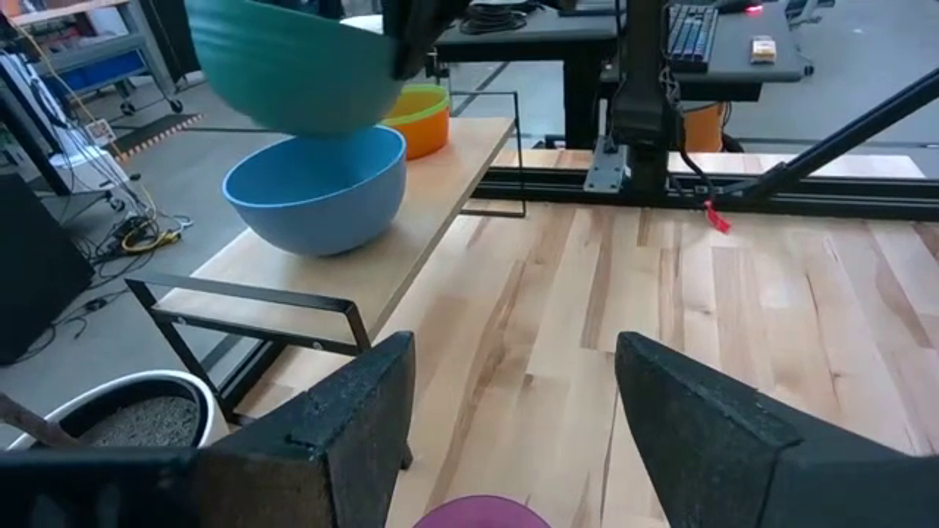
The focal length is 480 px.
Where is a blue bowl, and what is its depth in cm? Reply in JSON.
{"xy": [341, 169], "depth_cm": 45.6}
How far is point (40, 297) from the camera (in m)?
1.983
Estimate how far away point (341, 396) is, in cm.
7.3
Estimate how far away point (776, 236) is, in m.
0.579
